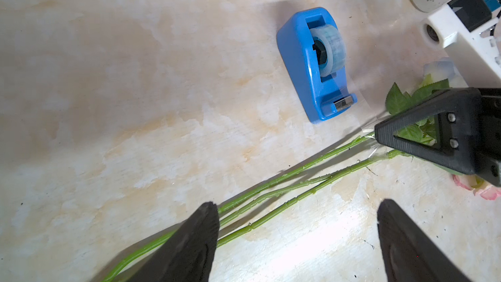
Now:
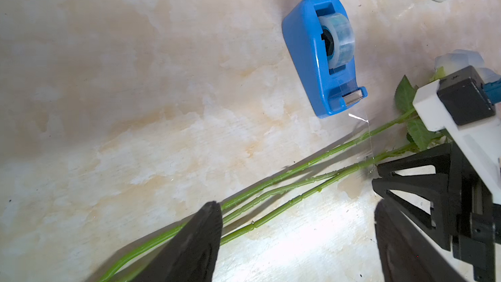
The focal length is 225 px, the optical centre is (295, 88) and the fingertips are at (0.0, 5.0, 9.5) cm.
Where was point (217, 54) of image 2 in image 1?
[216, 65]
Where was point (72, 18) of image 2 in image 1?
[81, 33]
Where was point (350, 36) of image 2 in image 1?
[341, 46]
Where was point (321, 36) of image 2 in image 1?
[312, 46]
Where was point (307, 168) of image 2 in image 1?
[302, 172]
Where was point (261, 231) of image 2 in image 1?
[258, 233]
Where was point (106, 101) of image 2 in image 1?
[111, 109]
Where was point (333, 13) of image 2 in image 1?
[324, 25]
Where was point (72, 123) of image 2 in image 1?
[79, 130]
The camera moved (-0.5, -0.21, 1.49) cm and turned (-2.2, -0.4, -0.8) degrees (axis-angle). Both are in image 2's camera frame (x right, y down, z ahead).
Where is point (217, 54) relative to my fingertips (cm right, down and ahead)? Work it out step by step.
Match in image 1: (216, 65)
Lens distortion: small
Corrected for the turn = (216, 65) rotated by (2.2, 0.4, 0.8) degrees = (218, 55)
Disparity in x = 218 - 217 = 1 px, too small to triangulate
Depth ~ 22.7 cm
Right of the camera ~ -8.0 cm
Down from the camera ~ -3.2 cm
Offset = (right, down, depth) - fingertips = (-8.0, -3.2, 22.7) - (0.0, 5.0, 9.5) = (-8.0, -8.2, 13.2) cm
Between the fingers? no
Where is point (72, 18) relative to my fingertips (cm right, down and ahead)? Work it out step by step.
Match in image 1: (81, 33)
Lens distortion: small
Corrected for the turn = (81, 33) rotated by (2.2, 0.4, 0.8) degrees = (83, 21)
Disparity in x = 83 - 72 = 11 px
Pixels from centre = 83 - 295 = -212 px
Depth = (focal length * move right - pixels from centre * move ahead) / disparity = (225 * (-0.5) - (-212) * 1.49) / 11 = (-112.5 - (-315.88)) / 11 = 203.38 / 11 = 18.5 cm
Right of the camera ~ -18.5 cm
Down from the camera ~ -5.4 cm
Offset = (right, down, depth) - fingertips = (-18.5, -5.4, 18.5) - (0.0, 5.0, 9.5) = (-18.5, -10.4, 9.0) cm
Between the fingers? no
